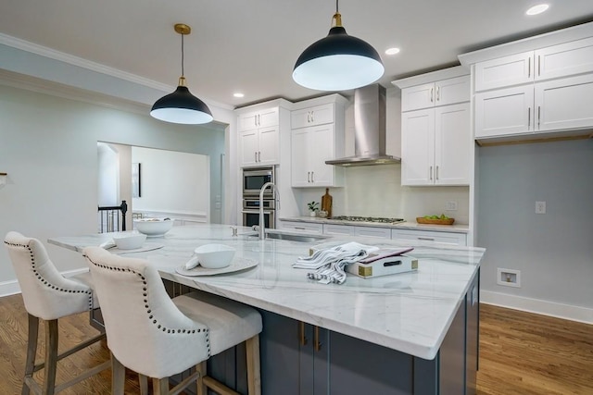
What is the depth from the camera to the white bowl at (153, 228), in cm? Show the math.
Edges: (134, 226), (172, 226)
Physical size across the line of sight ≈ 29.3 cm
Size in pixels = 172 - 134 = 38 px
Focal length ≈ 310 px
Distance from the camera = focal length * physical size / size in pixels = 310 * 29.3 / 38 = 239.0 cm
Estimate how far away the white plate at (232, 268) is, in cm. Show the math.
Edges: (178, 273), (257, 262)
Physical size across the line of sight ≈ 34.2 cm
Size in pixels = sqrt((257 - 178)^2 + (273 - 262)^2) = 80 px
Distance from the camera = focal length * physical size / size in pixels = 310 * 34.2 / 80 = 132.5 cm
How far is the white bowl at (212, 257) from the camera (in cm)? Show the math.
Edges: (194, 253), (235, 253)
Physical size across the line of sight ≈ 17.4 cm
Size in pixels = 235 - 194 = 41 px
Distance from the camera = focal length * physical size / size in pixels = 310 * 17.4 / 41 = 131.6 cm
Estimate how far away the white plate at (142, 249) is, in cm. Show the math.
Edges: (110, 252), (162, 244)
Physical size across the line of sight ≈ 32.3 cm
Size in pixels = sqrt((162 - 110)^2 + (252 - 244)^2) = 53 px
Distance from the camera = focal length * physical size / size in pixels = 310 * 32.3 / 53 = 188.9 cm
